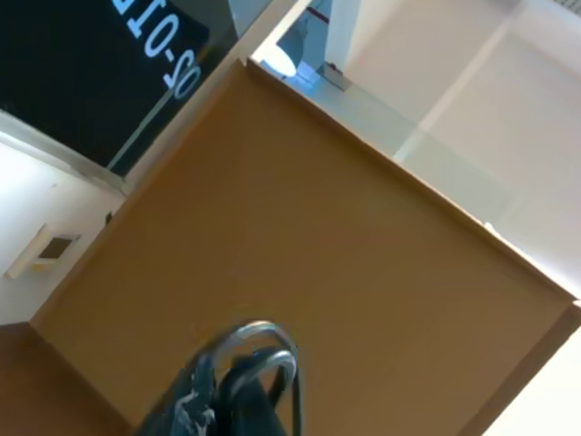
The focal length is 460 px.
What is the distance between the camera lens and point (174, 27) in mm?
816

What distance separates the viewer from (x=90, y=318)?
3.244 ft

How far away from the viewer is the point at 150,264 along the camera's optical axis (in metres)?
1.00

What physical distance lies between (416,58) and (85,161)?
1.69 m

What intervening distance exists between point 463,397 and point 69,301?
0.85 meters

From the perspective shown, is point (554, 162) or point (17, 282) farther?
point (554, 162)

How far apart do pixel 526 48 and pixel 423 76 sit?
0.46m

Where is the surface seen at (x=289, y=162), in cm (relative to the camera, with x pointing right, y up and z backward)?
(-0.5, 11.9, -100.4)

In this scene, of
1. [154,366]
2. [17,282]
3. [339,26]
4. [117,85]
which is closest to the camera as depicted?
[117,85]

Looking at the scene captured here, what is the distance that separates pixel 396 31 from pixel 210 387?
2261mm

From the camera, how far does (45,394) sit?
2.663ft

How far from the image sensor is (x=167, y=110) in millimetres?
993

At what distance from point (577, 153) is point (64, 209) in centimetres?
208.5

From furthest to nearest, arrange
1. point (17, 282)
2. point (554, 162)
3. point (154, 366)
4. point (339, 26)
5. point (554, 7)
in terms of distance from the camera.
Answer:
point (554, 162) > point (554, 7) > point (339, 26) > point (154, 366) > point (17, 282)

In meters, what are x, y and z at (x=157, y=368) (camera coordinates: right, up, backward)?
(-0.292, -0.330, -0.972)

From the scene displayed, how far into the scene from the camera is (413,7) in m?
2.12

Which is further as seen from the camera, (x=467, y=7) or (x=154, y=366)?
(x=467, y=7)

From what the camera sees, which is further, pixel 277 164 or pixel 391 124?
pixel 391 124

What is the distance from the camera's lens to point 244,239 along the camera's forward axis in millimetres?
993

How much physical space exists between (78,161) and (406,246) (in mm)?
662

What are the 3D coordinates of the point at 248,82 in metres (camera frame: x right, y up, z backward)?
(-0.097, 0.308, -1.036)

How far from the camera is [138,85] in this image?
0.84 m

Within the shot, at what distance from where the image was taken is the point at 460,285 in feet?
3.10
